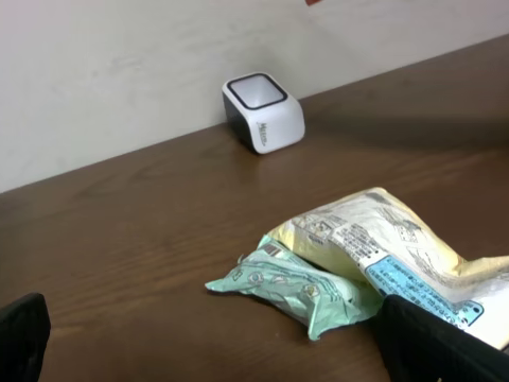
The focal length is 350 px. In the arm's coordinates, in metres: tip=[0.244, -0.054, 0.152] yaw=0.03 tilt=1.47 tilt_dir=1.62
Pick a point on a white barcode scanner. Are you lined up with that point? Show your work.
White barcode scanner: pixel (264, 113)
Spot straight below the gripper: below the image
Offset right in the image ≈ 0.061 m
Offset up in the image ≈ 0.401 m
Image right, in the arm's axes = (cos(yaw), sin(yaw)) = (cos(0.03), sin(0.03)) = (1.000, 0.030)
Image up, in the arm's axes = (-sin(yaw), cos(yaw)) = (-0.030, 1.000)
Move = offset right × image right + offset up × image up = 0.061 × (1.000, 0.030) + 0.401 × (-0.030, 1.000) = (0.049, 0.403) m
Goal = tip + move = (0.244, -0.054) + (0.049, 0.403) = (0.293, 0.349) m
Length of the move = √(0.049² + 0.403²) = 0.406 m
Lined up (within 0.02 m)? 0.406 ≥ 0.02, so no
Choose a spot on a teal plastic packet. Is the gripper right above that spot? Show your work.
Teal plastic packet: pixel (330, 301)
Spot straight below the gripper: below the image
Offset right in the image ≈ 0.065 m
Offset up in the image ≈ 0.102 m
Image right, in the arm's axes = (cos(yaw), sin(yaw)) = (cos(0.03), sin(0.03)) = (1.000, 0.030)
Image up, in the arm's axes = (-sin(yaw), cos(yaw)) = (-0.030, 1.000)
Move = offset right × image right + offset up × image up = 0.065 × (1.000, 0.030) + 0.102 × (-0.030, 1.000) = (0.062, 0.104) m
Goal = tip + move = (0.244, -0.054) + (0.062, 0.104) = (0.306, 0.050) m
Length of the move = √(0.062² + 0.104²) = 0.121 m
Lined up (within 0.02 m)? 0.121 ≥ 0.02, so no
